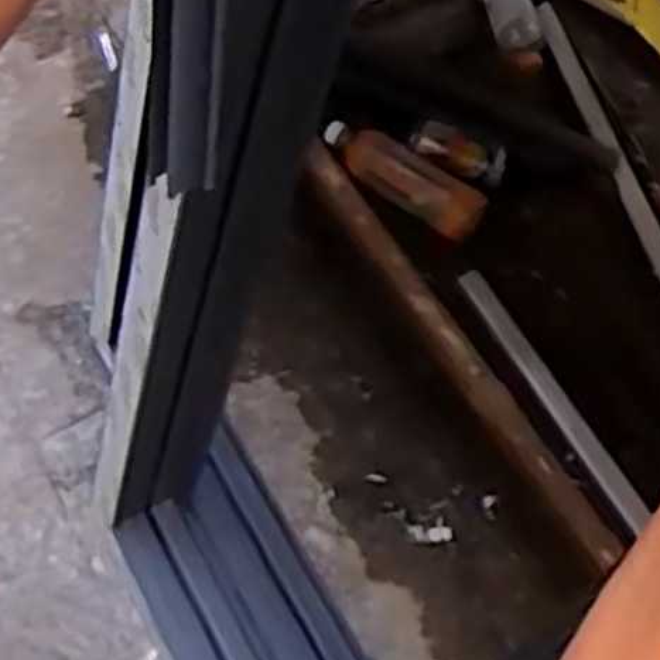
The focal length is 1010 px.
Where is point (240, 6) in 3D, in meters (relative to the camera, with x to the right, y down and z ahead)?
(-0.046, -0.168, 0.510)

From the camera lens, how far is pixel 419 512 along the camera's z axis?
105.0cm

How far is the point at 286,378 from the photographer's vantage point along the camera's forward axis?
3.649ft

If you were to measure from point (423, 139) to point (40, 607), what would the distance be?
24.84 inches

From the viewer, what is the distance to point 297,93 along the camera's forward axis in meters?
0.599

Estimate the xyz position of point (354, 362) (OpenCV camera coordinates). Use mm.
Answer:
(28, 31, 1110)

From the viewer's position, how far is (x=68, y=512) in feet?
3.407

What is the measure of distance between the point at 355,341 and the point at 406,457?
0.136 meters

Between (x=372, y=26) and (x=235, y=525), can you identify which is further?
(x=372, y=26)

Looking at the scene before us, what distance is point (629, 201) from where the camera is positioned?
3.884ft

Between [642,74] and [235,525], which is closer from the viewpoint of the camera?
[235,525]

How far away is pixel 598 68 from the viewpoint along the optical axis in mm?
1320

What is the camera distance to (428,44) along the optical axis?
1.306 m

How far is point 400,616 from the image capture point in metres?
1.014

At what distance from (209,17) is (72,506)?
681 millimetres

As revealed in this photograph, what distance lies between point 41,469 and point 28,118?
0.456 metres

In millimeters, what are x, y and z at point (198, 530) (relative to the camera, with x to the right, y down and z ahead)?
(-121, 183, 1003)

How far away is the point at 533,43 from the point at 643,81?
0.160 m

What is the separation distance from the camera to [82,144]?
1.247 meters

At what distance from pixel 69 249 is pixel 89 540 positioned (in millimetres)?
324

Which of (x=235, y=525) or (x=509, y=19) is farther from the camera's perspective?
(x=509, y=19)
